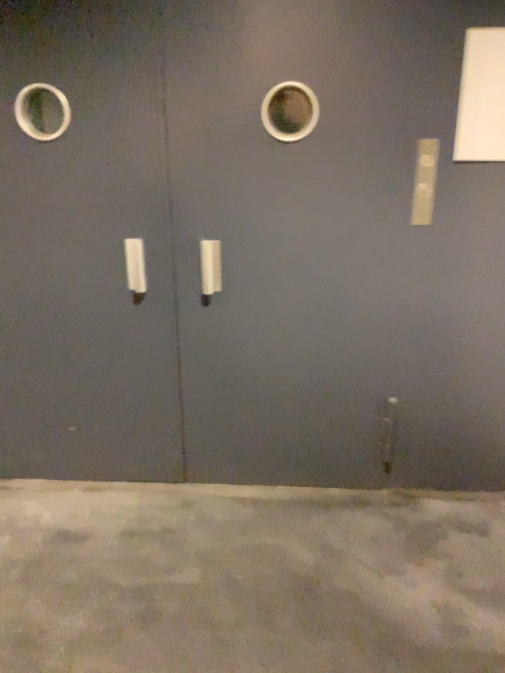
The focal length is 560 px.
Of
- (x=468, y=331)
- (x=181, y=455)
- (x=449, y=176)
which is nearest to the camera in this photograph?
(x=449, y=176)

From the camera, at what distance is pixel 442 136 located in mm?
2008

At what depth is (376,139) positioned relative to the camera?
202 cm

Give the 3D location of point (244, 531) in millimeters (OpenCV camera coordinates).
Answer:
(-27, 795, 2223)

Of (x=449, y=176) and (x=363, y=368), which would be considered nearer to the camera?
(x=449, y=176)

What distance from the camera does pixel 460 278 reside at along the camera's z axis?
2.18 meters

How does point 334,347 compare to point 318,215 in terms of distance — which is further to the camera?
point 334,347

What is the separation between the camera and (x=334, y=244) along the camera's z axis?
2.15 metres

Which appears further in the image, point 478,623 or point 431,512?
point 431,512

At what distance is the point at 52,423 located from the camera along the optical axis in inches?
97.9

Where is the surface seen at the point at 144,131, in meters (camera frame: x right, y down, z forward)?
(-0.39, -0.71, 2.04)

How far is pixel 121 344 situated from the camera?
2340mm

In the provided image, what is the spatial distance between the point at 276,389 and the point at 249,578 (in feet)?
2.44

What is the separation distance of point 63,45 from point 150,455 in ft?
5.44

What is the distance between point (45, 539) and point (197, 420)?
749 mm

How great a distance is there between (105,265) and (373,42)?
1.26 metres

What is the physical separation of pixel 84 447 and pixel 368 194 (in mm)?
1618

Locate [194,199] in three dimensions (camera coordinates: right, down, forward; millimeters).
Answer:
(-213, -486, 2119)

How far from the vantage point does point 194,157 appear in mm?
2064

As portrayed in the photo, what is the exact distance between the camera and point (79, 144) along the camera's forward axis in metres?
2.07

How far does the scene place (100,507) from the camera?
2.36 m

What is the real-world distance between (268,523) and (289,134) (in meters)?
1.50

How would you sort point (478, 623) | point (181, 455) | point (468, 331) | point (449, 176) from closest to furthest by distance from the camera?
1. point (478, 623)
2. point (449, 176)
3. point (468, 331)
4. point (181, 455)
